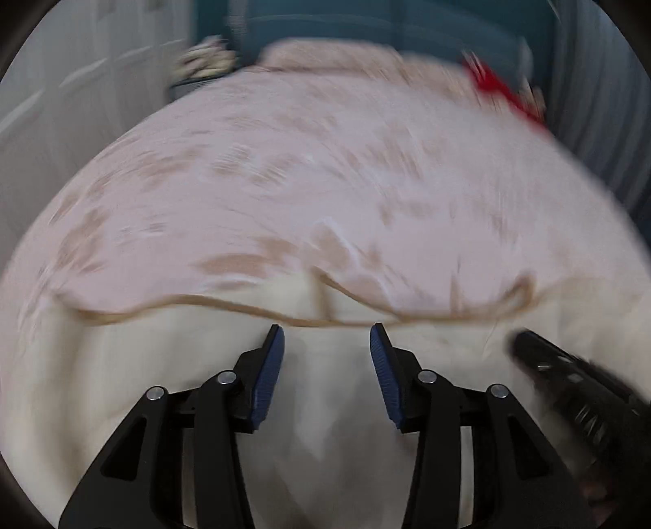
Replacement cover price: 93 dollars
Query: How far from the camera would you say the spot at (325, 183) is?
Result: 260 mm from the camera.
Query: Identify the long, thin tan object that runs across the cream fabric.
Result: It is a tan cord or strap.
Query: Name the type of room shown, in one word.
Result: Bedroom.
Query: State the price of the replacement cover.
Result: 93 dollars.
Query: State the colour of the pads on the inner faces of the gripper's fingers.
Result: The pads are blue.
